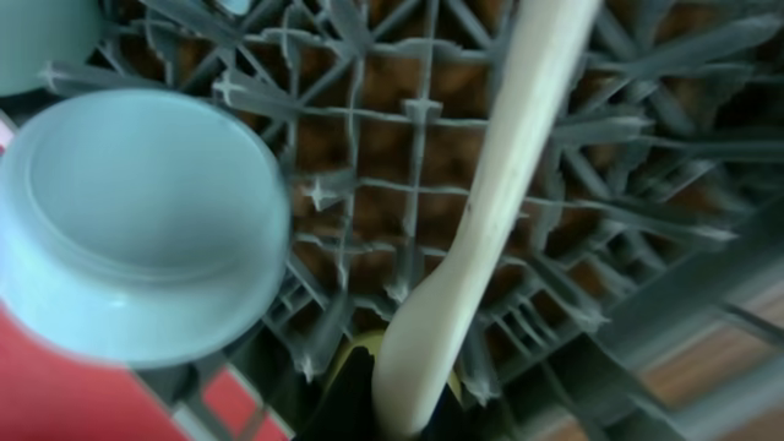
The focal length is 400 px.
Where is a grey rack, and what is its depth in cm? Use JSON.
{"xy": [369, 147], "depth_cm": 23.8}
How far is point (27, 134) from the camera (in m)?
0.14
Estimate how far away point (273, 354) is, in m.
0.24
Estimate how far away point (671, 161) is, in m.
0.22
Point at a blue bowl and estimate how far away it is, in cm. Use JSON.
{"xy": [136, 221], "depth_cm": 14.1}
